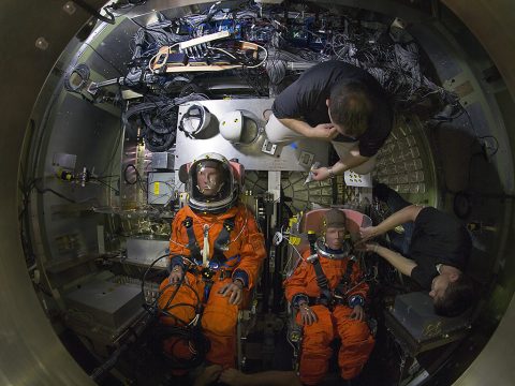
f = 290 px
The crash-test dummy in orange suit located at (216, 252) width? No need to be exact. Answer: about 2 ft
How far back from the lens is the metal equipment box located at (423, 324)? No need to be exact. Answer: about 4 ft
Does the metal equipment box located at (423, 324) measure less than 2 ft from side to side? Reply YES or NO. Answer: YES
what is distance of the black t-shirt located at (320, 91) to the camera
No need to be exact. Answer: about 5 ft
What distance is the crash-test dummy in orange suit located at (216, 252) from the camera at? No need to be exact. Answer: about 6 ft
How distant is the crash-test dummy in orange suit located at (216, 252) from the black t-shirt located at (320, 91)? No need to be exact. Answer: about 4 ft
